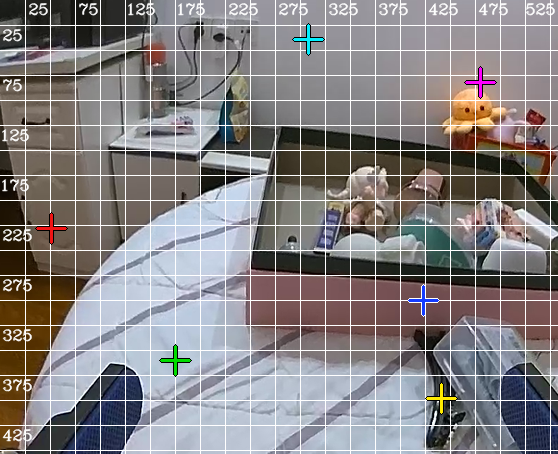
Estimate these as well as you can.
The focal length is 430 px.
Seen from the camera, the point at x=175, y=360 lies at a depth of 0.8 feet.
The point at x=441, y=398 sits 0.7 feet from the camera.
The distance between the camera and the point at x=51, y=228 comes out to 4.2 feet.
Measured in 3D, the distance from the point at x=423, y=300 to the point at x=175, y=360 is 0.5 feet.
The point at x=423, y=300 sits 0.9 feet from the camera.
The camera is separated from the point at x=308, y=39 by 4.6 feet.
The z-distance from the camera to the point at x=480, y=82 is 4.5 feet.
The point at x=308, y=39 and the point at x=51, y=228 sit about 3.5 feet from each other.
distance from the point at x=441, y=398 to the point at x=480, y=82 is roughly 4.7 feet
